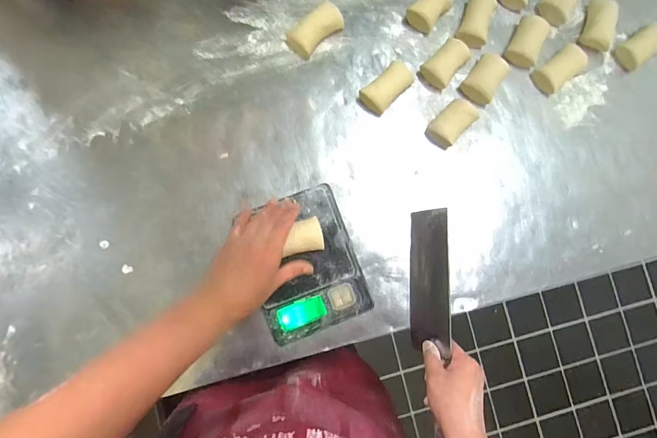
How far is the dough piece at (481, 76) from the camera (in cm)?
58.3
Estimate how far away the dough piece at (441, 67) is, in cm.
57.6
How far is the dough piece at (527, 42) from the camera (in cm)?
58.6
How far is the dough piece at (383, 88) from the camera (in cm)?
56.1
